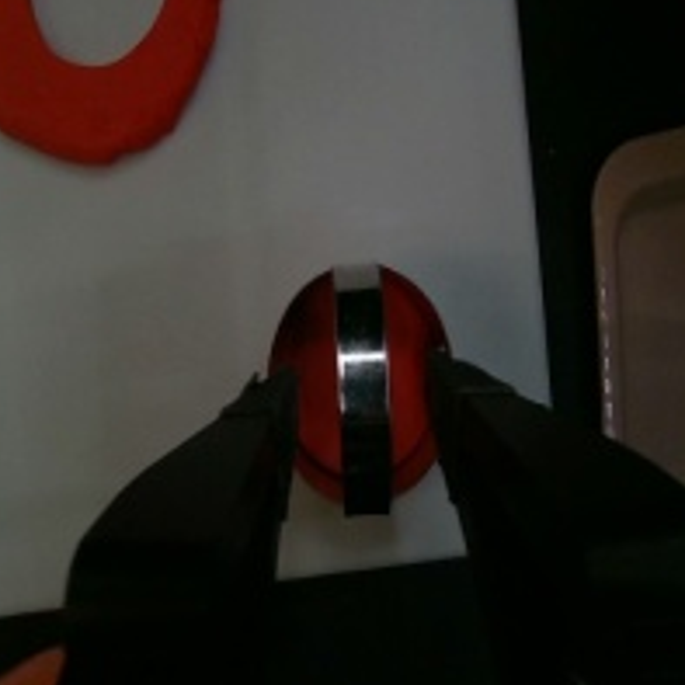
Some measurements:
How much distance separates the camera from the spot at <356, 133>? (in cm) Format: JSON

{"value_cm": 19.1}

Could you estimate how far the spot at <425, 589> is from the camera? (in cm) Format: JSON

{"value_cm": 19.0}

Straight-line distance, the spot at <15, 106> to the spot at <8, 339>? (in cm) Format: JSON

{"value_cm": 6.1}

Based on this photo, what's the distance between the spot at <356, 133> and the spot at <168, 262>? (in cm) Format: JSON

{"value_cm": 7.4}

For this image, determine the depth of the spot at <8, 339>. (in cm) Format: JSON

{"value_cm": 18.9}

